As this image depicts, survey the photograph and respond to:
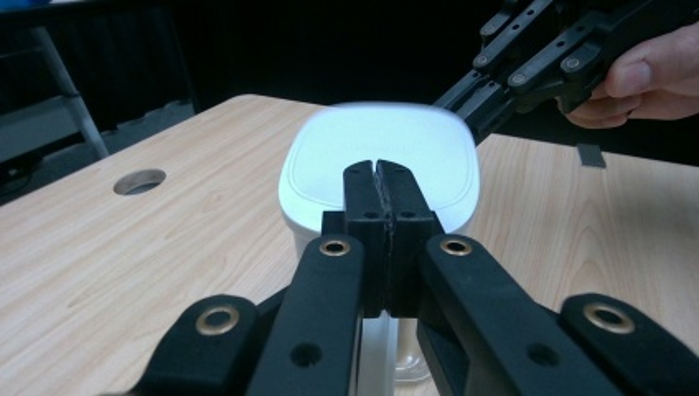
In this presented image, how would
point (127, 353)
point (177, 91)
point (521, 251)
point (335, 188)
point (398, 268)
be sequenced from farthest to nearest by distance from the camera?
point (177, 91)
point (521, 251)
point (127, 353)
point (335, 188)
point (398, 268)

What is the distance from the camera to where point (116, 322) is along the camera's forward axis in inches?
8.79

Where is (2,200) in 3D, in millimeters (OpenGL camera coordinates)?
(-1454, -9, -1489)

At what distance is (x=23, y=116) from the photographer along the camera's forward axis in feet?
4.34

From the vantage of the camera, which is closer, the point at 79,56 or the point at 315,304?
the point at 315,304

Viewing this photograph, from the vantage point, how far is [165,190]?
1.134ft

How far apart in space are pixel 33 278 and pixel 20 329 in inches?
1.88

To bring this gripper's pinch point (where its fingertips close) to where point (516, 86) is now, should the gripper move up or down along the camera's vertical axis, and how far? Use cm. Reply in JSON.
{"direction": "up", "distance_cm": 5.4}

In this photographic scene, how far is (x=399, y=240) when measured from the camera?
85mm

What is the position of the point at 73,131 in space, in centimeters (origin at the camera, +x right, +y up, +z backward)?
(-112.4, 27.3, -144.3)

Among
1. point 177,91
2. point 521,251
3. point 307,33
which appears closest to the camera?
point 521,251

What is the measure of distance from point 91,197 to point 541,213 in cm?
40.8

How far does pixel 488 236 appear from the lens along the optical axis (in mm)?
275

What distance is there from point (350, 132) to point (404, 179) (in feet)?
0.18

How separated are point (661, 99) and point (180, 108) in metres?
2.35

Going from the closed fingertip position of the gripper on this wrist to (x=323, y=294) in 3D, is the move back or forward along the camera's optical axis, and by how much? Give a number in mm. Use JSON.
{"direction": "back", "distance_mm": 48}

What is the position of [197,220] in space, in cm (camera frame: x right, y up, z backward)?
(-13.1, -1.9, -30.6)

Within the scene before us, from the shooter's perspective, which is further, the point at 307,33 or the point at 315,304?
the point at 307,33

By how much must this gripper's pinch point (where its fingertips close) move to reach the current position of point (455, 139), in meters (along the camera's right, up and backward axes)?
(0.033, 0.026, -0.032)

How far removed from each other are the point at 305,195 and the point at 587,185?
0.31 metres

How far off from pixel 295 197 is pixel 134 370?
16.3 centimetres

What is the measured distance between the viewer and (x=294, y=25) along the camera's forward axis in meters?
0.85

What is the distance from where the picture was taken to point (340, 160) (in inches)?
5.42

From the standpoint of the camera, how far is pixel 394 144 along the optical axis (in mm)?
147

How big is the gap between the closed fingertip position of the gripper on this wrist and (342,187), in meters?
0.02

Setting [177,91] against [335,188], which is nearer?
[335,188]

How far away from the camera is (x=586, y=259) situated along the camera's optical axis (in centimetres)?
25.0
